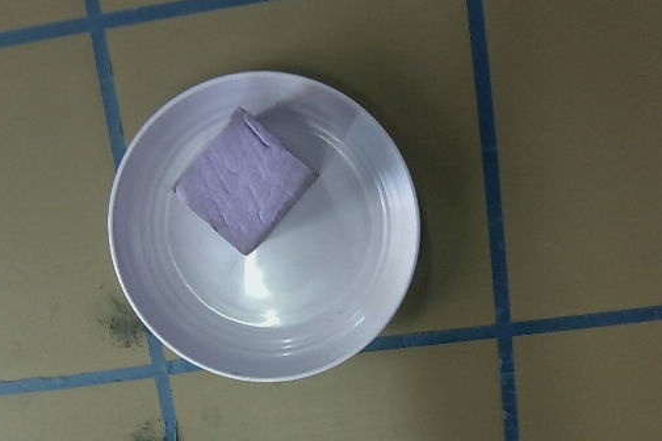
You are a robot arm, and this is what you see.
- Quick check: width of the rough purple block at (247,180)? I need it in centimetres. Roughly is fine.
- 6 cm
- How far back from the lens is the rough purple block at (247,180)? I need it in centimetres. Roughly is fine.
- 35 cm
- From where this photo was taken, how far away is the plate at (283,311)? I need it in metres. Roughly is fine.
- 0.42 m
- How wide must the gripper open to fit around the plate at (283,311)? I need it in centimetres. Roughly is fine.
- 20 cm
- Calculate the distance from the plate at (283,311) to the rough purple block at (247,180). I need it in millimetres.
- 107 mm
